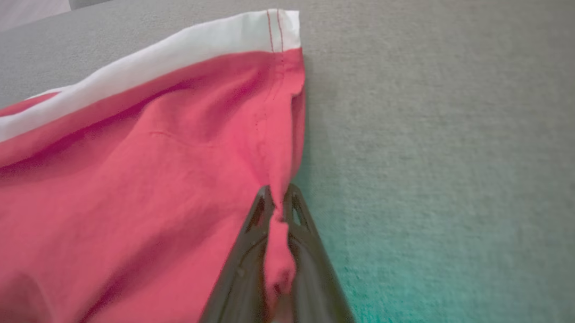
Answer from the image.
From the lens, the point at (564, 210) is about 10.6 centimetres away.
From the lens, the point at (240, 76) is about 13.9 centimetres away.
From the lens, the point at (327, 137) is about 13.5 centimetres away.
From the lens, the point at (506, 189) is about 11.2 centimetres away.
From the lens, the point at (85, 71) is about 19.7 centimetres away.
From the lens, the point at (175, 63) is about 13.2 centimetres away.
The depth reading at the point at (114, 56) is 20.0 centimetres.
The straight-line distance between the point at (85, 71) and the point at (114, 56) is 2.5 centimetres.
